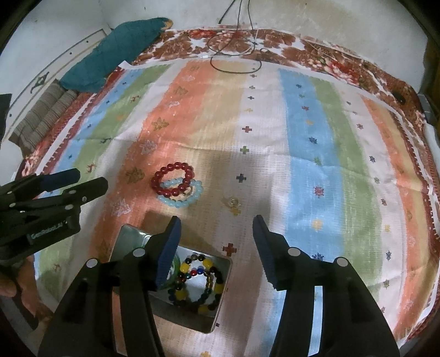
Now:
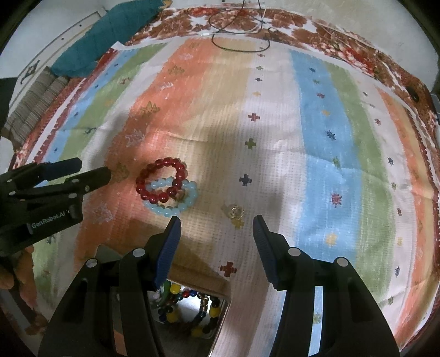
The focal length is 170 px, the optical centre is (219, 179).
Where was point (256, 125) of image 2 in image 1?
[249, 135]
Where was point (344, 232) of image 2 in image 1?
[329, 218]
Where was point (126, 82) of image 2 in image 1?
[136, 100]
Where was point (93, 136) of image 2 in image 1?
[109, 145]
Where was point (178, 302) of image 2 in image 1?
[186, 281]
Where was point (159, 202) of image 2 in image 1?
[171, 197]
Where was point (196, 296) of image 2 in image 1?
[202, 274]
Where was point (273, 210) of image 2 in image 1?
[264, 200]
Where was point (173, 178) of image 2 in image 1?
[183, 178]
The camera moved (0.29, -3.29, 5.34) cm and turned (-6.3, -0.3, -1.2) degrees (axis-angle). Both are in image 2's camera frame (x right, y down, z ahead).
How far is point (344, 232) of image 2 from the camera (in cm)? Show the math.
Same point in image 1: (329, 218)
Lens distortion: too large to triangulate
Estimated depth ≈ 18.4 cm
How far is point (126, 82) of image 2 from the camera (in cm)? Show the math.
Same point in image 1: (136, 100)
Lens distortion: too large to triangulate
Estimated depth ≈ 32.7 cm
